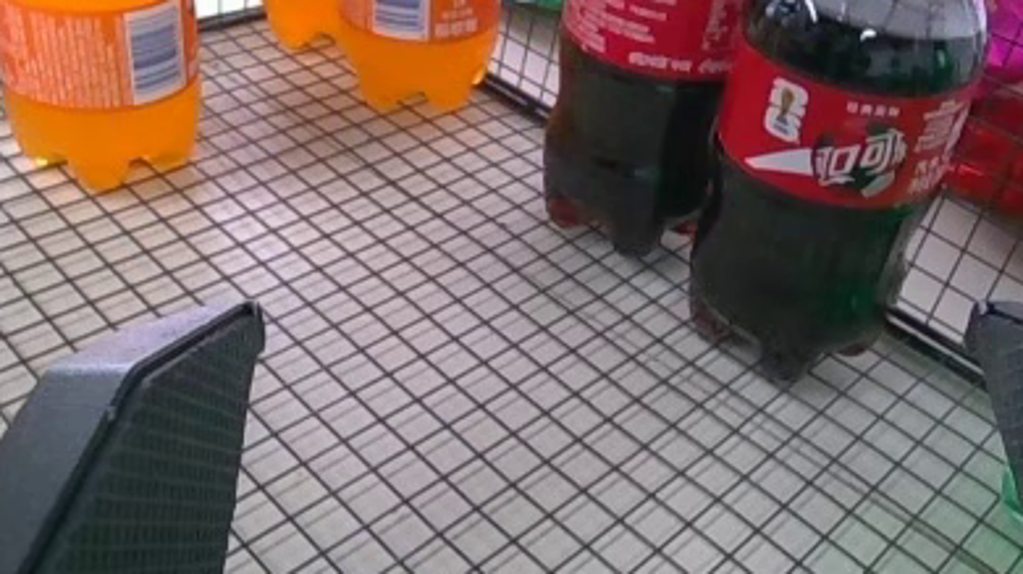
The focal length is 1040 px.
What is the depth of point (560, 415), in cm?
30.1
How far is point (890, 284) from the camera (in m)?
0.298
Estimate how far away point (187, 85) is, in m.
0.348
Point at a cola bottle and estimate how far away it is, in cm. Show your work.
Pixel: (859, 53)
Edges: (737, 46), (963, 113)
Size in the image = sqrt((963 - 737)^2 + (113 - 46)^2) = 236 px
True size: about 5.9 cm
Depth = focal length * true size / size in the image = 1040 * 5.9 / 236 = 26.0 cm
